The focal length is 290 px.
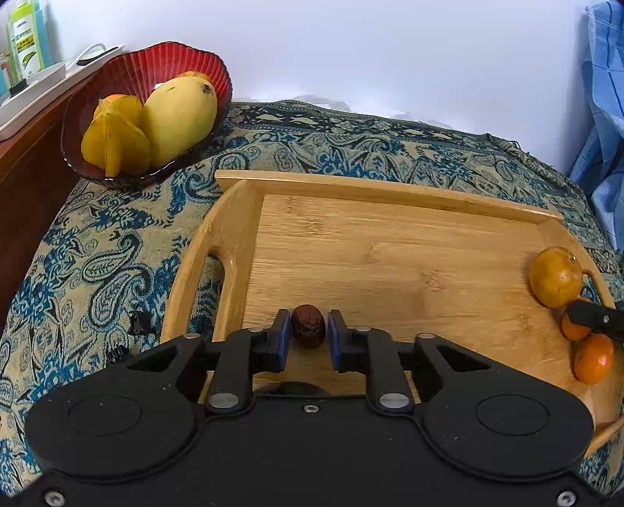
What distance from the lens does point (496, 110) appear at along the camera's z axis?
0.447 meters

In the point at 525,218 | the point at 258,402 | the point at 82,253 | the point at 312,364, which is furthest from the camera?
the point at 525,218

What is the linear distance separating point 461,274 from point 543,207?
23.7cm

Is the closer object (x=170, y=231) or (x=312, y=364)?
(x=312, y=364)

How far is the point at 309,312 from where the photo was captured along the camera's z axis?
163 mm

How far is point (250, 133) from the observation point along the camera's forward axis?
31.4 centimetres

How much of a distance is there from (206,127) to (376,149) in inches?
7.46

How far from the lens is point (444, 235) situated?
23.2 centimetres

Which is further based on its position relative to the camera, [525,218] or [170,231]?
[525,218]

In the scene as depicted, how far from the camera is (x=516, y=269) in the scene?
216 mm

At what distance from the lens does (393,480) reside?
3.7 centimetres

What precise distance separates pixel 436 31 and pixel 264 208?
426 millimetres

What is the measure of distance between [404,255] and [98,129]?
279 millimetres

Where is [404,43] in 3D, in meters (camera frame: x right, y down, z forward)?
(0.156, -0.336, 0.380)

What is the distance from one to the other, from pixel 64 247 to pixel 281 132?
27.5 cm

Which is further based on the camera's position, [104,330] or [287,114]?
[287,114]

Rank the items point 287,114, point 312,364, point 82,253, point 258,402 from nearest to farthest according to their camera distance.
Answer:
point 258,402
point 312,364
point 82,253
point 287,114

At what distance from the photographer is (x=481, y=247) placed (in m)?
0.228

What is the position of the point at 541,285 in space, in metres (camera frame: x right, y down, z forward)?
(0.189, 0.032, 0.182)

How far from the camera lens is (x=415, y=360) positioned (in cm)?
9.2

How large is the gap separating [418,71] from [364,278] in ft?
1.376

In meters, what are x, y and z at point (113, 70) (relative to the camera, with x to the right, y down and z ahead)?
(-0.267, -0.239, 0.271)

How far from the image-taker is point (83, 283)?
190mm
